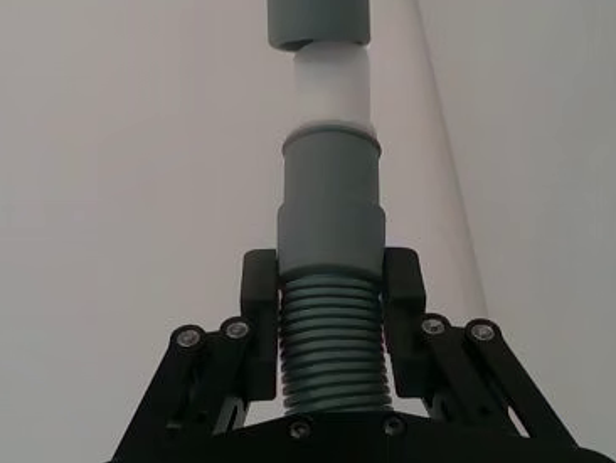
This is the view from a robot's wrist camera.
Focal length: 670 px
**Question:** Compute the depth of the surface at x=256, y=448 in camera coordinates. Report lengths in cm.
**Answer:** From where the picture was taken, the surface at x=256, y=448 is about 10.5 centimetres away.

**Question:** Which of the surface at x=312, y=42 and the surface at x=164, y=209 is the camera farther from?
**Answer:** Looking at the surface at x=312, y=42 and the surface at x=164, y=209, the one further back is the surface at x=164, y=209.

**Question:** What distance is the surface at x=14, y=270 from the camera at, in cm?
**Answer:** The range from the camera to the surface at x=14, y=270 is 45.0 centimetres.

